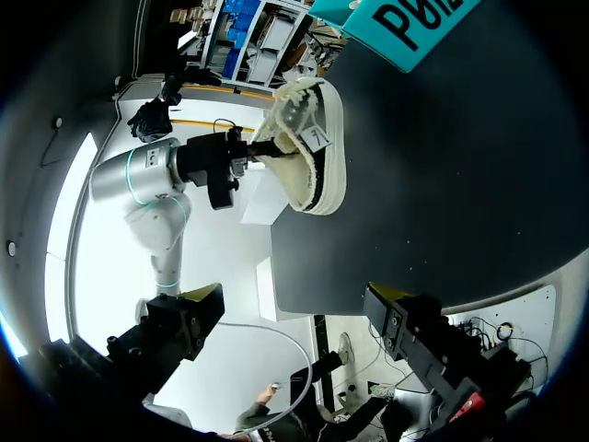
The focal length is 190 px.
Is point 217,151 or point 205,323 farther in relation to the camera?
point 217,151

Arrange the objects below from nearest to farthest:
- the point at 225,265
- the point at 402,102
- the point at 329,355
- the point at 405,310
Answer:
the point at 405,310 → the point at 402,102 → the point at 329,355 → the point at 225,265

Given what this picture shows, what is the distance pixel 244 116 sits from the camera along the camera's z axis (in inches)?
78.96

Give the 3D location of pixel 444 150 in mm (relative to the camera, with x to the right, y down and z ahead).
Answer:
(210, -97, 204)

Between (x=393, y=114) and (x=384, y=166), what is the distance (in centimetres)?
10.3

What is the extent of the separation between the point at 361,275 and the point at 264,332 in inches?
57.92

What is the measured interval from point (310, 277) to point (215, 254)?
49.03 inches

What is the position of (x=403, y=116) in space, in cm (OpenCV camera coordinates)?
(18.7, -17.9, 26.5)

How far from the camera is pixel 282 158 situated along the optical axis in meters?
0.31

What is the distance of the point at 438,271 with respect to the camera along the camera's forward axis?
208 millimetres

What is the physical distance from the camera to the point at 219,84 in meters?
1.65

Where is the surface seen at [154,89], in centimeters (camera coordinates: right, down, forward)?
(-181.9, -165.3, 153.9)

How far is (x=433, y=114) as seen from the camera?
8.25 inches

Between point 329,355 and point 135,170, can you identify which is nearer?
point 135,170

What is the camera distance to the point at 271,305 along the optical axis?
1235 millimetres

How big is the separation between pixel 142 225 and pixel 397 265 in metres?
0.44

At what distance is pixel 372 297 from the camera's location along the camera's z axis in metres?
0.10

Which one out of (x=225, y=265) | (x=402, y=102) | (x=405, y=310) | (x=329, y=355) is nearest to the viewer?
(x=405, y=310)

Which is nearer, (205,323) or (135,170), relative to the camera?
(205,323)

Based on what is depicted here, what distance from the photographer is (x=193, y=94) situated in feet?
5.69

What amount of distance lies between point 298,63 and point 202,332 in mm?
2504

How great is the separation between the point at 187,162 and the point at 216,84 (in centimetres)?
211.7

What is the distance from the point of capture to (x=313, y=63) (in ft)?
5.62
